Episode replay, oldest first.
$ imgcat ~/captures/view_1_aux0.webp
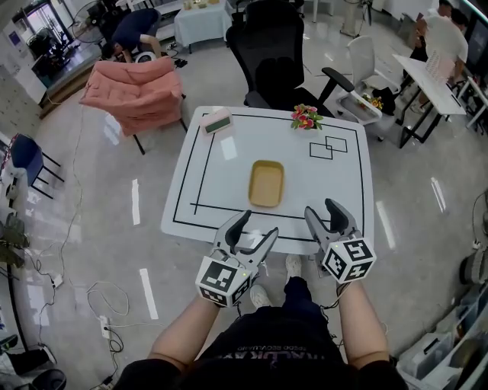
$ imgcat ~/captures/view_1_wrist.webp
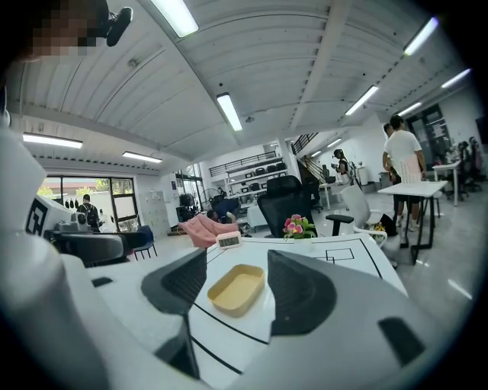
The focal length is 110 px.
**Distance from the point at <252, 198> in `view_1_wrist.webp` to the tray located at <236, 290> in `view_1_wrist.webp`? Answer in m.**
4.19

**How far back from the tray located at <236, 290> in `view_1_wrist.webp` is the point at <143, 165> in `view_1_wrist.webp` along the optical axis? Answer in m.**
3.18

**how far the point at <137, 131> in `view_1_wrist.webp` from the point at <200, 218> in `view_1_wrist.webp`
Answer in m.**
2.33

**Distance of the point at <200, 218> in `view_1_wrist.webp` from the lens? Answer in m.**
1.85

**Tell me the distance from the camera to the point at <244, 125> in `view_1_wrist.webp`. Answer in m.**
2.85

